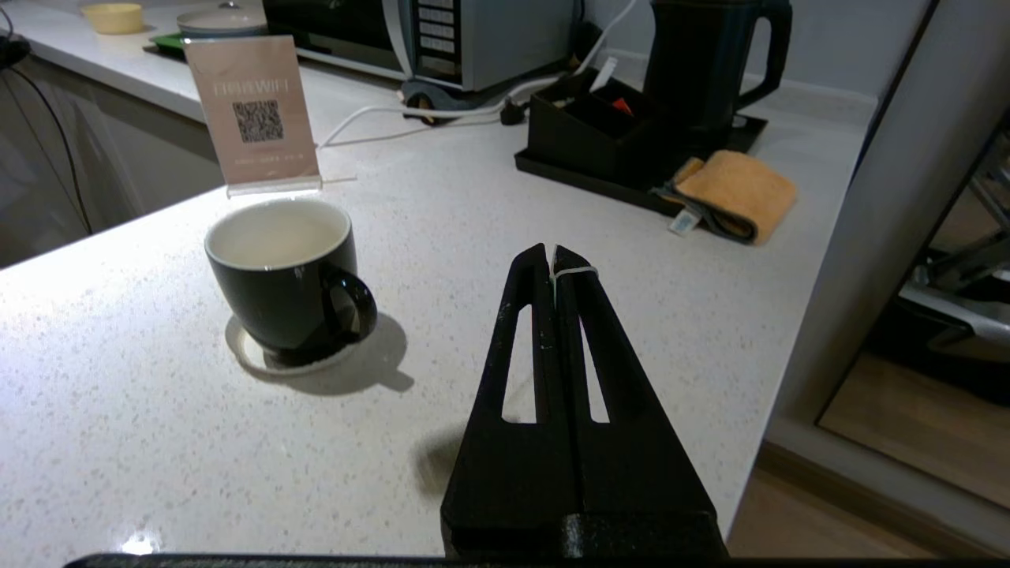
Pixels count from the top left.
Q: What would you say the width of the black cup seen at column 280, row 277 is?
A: The black cup seen at column 280, row 277: about 8.4cm.
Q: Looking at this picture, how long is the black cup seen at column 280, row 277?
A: Looks like 11.8cm.
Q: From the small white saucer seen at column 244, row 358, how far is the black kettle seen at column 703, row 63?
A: Around 62.2cm.
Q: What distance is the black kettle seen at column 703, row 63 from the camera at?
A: I'd estimate 64.5cm.
